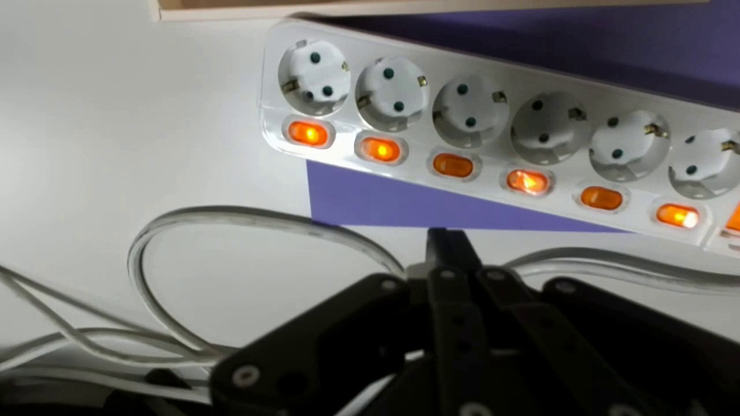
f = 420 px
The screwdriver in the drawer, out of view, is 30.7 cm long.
What's the depth of the end switch located at 308,133 in this frame? Answer in a sentence.
The end switch located at 308,133 has a depth from the camera of 24.1cm.

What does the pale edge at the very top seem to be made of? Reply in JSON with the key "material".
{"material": "wood"}

If I'm looking through this camera, how far away is the purple sheet located at 370,199? Answer in a sentence.
Along the camera's viewing axis, the purple sheet located at 370,199 is 28.6cm out.

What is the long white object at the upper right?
A power strip

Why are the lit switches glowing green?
The lit switches are glowing orange, not green.

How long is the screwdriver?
30.7 cm

Distance between the surface at 27,37 and the purple sheet located at 370,199 please
Answer in a sentence.
The Euclidean distance from the surface at 27,37 to the purple sheet located at 370,199 measures 23.3cm.

